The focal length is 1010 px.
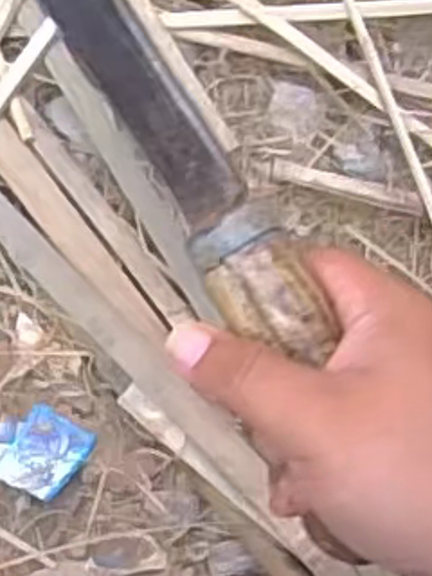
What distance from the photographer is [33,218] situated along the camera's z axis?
2.852 feet

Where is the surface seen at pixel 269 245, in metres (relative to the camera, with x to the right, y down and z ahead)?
(0.017, -0.013, 0.327)

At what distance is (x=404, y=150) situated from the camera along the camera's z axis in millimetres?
911

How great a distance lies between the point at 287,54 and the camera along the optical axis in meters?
0.936

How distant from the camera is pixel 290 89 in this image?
98.0cm

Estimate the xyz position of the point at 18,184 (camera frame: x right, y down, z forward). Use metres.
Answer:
(-0.172, -0.089, 0.876)

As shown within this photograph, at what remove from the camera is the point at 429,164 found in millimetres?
929

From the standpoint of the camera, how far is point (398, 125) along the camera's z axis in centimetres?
91.9

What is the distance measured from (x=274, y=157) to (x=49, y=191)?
20.8cm

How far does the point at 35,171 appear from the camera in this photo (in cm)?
88.2

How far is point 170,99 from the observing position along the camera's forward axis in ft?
1.114

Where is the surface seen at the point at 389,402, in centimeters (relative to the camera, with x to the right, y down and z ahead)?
(5.0, 3.3, 29.2)

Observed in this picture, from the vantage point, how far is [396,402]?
0.956 ft
